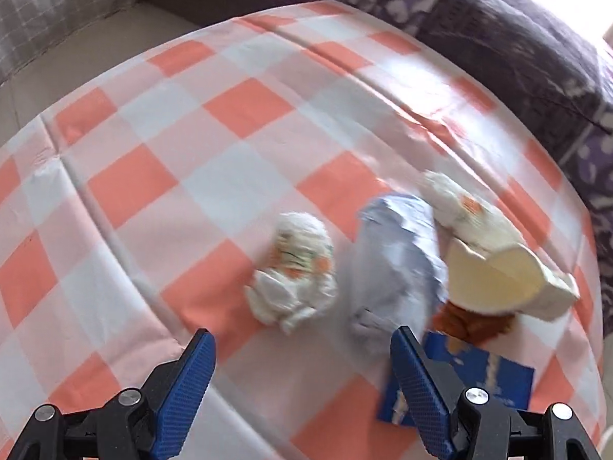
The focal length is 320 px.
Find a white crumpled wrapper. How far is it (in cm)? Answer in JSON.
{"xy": [294, 269], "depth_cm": 15.7}
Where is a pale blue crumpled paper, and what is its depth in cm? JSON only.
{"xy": [395, 264], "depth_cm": 14.8}
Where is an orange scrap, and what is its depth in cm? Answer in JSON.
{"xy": [474, 323], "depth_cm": 16.8}
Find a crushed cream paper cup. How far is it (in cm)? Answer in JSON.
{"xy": [495, 269], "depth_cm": 15.2}
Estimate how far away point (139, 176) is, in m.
0.202
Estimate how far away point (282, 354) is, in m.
0.170
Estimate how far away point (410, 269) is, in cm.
14.4
